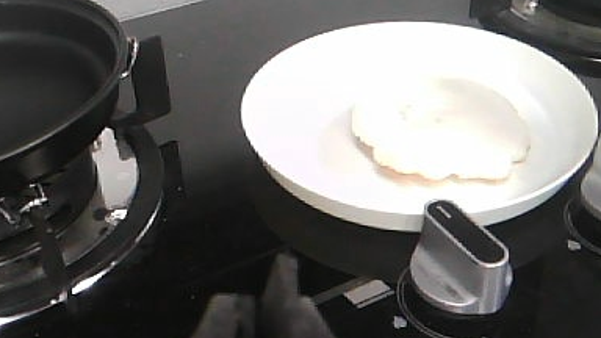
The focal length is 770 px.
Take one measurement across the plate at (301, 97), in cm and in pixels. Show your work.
True span: about 17.6 cm
Opposite edges: (243, 126), (597, 126)
Apparent span = 597 - 243 = 354 px
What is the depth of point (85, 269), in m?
0.342
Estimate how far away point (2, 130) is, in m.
0.345
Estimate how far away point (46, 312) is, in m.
0.331
